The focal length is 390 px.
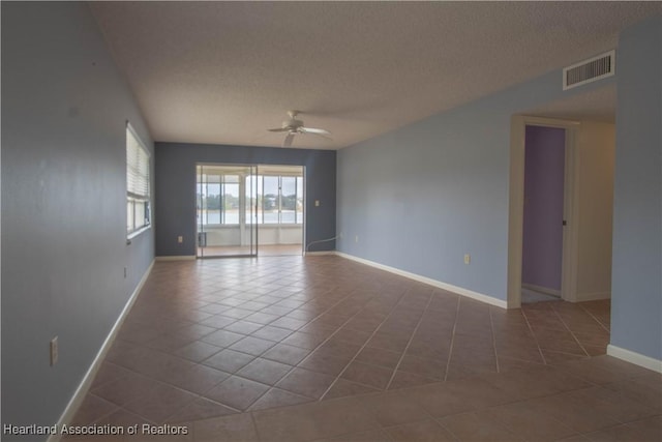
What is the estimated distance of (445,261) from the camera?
5.30 meters

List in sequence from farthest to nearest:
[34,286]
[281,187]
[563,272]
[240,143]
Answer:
[281,187] → [240,143] → [563,272] → [34,286]

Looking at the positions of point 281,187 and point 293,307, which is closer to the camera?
point 293,307

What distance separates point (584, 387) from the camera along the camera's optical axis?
2.44 m

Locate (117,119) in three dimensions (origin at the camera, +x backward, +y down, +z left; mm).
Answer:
(-3564, -922, 1943)

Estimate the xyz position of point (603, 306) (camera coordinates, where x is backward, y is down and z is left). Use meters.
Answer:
(-4.47, 0.98, -3.11)

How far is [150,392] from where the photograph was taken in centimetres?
233

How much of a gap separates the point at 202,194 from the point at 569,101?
6931mm

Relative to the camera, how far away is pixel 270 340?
10.7 feet

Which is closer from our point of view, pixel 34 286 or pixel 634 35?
pixel 34 286

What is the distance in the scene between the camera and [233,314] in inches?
158

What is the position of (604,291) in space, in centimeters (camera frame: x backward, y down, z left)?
(-487, 87, -340)

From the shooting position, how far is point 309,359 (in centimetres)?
285

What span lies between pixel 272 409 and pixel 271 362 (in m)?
0.65

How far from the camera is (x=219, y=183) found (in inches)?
339

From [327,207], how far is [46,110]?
7.46 meters

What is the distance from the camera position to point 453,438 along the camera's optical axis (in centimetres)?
189

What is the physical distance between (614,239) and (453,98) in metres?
2.42

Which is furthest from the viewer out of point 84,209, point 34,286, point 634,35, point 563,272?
point 563,272

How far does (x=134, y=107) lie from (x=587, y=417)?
519 cm

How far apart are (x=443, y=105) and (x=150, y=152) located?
5086 mm

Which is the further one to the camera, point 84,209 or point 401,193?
point 401,193

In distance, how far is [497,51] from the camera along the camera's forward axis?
3.24 metres
